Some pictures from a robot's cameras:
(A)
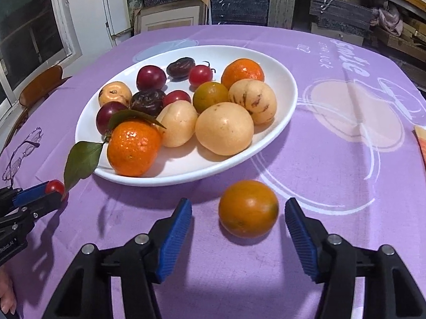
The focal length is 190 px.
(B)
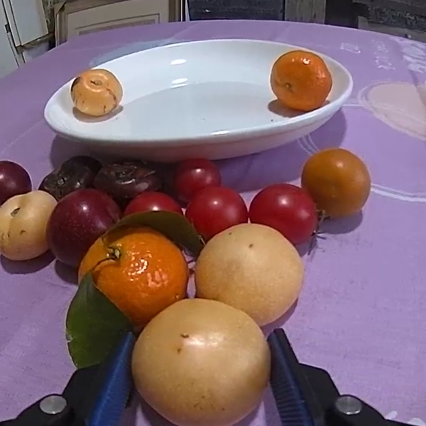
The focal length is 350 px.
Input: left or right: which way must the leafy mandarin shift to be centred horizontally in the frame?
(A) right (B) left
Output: A
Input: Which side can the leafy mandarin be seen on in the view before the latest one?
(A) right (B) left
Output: B
